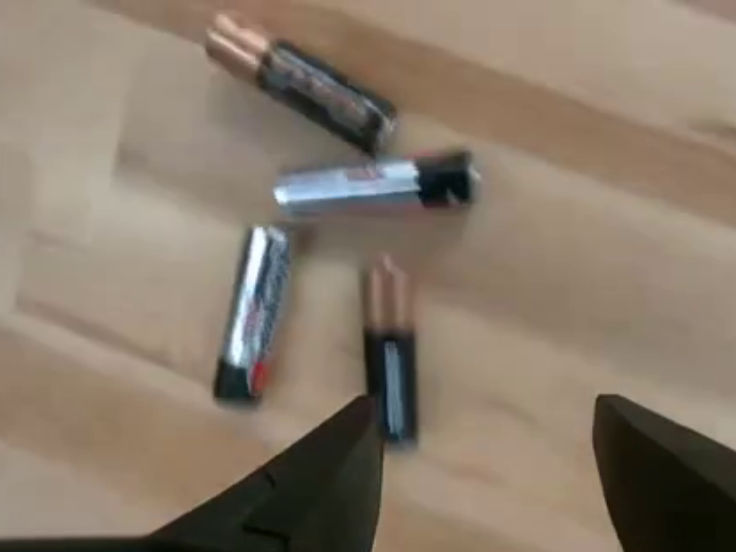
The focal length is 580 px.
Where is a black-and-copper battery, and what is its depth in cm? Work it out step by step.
Location: (297, 78)
Edges: (287, 104), (314, 58)
Span in the image = √((314 - 287)² + (104 - 58)²) = 53 px
Physical span ≈ 1.2 cm
Depth = focal length × physical span / span in the image = 580 × 1.2 / 53 = 13.1 cm
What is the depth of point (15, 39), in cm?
15.6
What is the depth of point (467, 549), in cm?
16.6
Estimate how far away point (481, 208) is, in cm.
14.7
